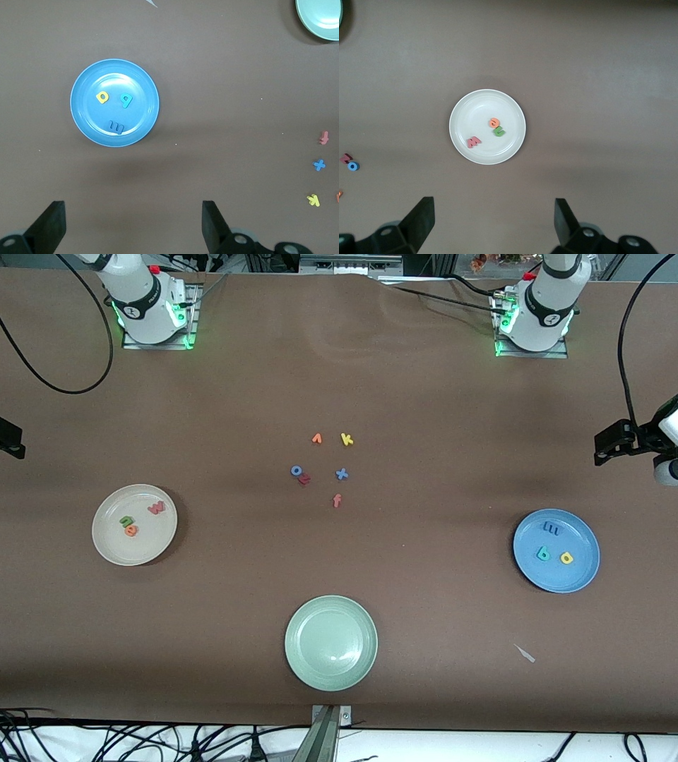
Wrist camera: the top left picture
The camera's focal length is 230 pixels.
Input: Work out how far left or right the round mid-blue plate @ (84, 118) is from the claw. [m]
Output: 0.137 metres left, approximately.
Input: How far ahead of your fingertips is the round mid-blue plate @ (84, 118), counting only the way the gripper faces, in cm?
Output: 36.9 centimetres ahead.
